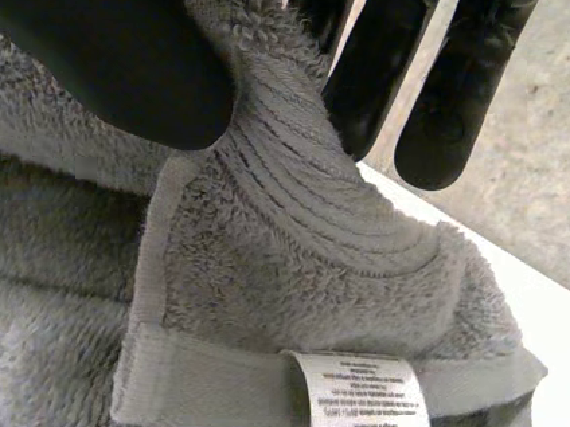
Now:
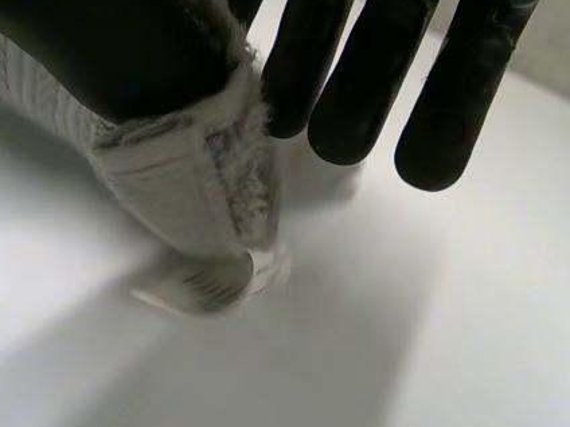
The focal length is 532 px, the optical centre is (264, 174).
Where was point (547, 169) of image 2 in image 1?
out of view
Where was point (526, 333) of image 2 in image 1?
out of view
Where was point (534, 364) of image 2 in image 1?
out of view
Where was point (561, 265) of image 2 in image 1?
out of view
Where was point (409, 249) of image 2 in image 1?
out of view
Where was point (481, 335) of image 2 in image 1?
out of view
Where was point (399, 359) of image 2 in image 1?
out of view
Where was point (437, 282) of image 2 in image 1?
out of view
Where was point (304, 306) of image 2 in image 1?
out of view
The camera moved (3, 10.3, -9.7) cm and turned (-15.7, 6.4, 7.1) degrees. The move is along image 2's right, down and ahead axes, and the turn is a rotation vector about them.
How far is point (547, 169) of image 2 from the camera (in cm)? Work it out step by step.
Same point in image 1: out of view, so can't triangulate
Depth by eye ≈ 46.8 cm
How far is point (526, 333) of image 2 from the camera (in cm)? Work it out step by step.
Same point in image 1: out of view, so can't triangulate
Depth by eye ≈ 33.2 cm
